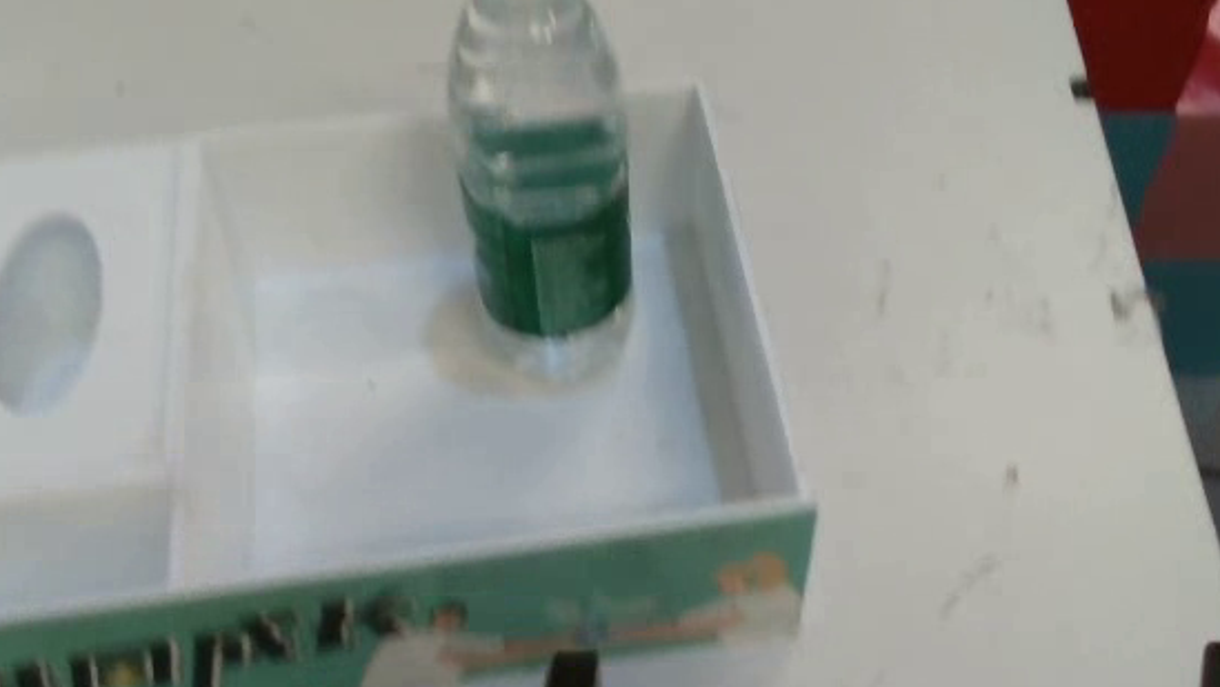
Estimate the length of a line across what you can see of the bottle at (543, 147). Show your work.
Physical span ≈ 5.6 cm
Endpoints: (459, 160), (624, 136)
Apparent span = √((624 - 459)² + (160 - 136)²) = 167 px
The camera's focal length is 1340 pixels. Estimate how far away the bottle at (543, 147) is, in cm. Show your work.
Depth = focal length × physical span / apparent span = 1340 × 5.6 / 167 = 44.9 cm
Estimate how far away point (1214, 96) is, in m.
0.97
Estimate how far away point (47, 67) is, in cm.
65.1
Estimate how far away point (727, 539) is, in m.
0.42
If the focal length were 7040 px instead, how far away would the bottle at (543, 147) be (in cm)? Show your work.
Depth = focal length × physical span / apparent span = 7040 × 5.6 / 167 = 236.1 cm
